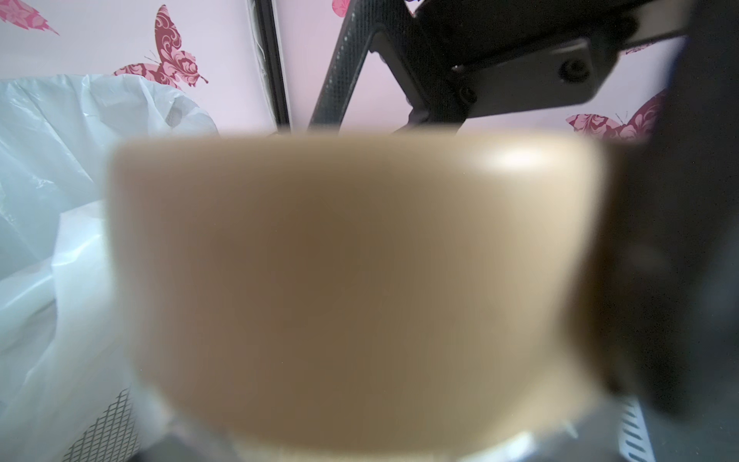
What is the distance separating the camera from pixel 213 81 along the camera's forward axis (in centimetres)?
63.0

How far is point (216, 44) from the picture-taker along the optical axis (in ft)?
2.007

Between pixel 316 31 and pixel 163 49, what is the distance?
1.108ft

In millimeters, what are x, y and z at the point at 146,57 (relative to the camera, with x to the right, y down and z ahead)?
(-438, -298, 495)

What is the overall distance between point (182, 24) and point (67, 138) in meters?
0.485

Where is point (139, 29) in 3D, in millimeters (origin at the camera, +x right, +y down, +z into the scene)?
(-431, -333, 473)

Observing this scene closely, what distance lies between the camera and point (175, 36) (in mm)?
530

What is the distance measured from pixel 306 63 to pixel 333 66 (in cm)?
75.3

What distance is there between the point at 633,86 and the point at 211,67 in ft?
3.018

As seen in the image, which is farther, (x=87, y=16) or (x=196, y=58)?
(x=196, y=58)

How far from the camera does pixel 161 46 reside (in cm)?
51.3

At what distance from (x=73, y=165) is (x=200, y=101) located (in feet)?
1.603

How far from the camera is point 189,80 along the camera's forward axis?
0.579 metres

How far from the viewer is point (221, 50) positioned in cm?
62.8

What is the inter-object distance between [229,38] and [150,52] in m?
0.198

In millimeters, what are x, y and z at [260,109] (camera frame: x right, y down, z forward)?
(-339, -322, 782)

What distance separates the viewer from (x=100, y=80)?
0.658ft

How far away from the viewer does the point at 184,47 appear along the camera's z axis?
0.551m

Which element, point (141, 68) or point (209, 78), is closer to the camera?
point (141, 68)

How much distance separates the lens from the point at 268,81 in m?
0.769

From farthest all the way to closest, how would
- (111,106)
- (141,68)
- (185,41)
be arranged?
(185,41), (141,68), (111,106)

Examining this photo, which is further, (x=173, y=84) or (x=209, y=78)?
(x=209, y=78)

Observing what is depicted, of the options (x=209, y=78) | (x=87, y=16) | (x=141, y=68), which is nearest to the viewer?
(x=87, y=16)
